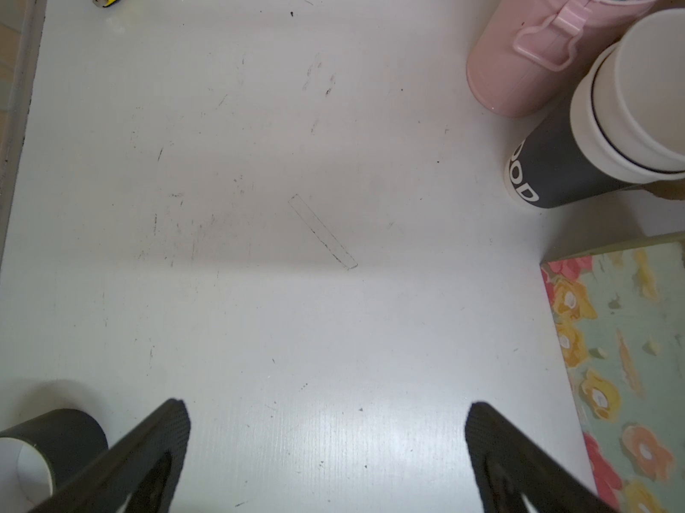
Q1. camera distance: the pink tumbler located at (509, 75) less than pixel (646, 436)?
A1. no

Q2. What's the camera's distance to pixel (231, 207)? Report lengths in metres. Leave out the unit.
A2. 0.278

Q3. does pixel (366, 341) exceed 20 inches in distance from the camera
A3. no

